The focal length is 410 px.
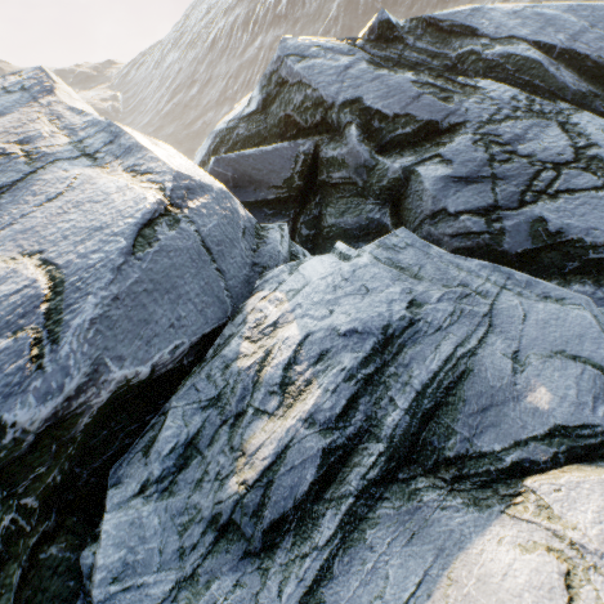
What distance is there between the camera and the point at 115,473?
5089 millimetres

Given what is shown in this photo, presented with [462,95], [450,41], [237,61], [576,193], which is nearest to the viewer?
[576,193]

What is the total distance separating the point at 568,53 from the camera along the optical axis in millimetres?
10217

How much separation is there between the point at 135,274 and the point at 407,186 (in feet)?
19.9

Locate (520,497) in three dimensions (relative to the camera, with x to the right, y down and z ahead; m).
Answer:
(2.03, 1.82, 3.76)

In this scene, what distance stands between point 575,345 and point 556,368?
41 centimetres

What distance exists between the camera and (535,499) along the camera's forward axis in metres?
3.70

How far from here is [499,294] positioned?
218 inches

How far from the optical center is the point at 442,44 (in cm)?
1117

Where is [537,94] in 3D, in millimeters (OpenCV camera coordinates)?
(5359, -4693, 9498)

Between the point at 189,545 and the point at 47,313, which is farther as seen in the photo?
the point at 47,313

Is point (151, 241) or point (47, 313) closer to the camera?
point (47, 313)

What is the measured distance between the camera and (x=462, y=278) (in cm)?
586

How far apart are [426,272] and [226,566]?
4.52m

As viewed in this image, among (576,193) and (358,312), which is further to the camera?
(576,193)

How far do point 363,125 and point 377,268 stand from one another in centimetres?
514

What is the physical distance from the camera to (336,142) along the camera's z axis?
10.1 meters

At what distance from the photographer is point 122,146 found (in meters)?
7.53

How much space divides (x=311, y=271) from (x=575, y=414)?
3856 millimetres

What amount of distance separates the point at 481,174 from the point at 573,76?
4.38 meters

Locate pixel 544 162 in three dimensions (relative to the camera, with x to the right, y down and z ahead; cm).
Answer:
(481, -275, 825)

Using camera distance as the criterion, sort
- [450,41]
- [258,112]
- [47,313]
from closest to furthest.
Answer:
[47,313], [450,41], [258,112]

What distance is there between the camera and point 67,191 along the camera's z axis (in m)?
6.59
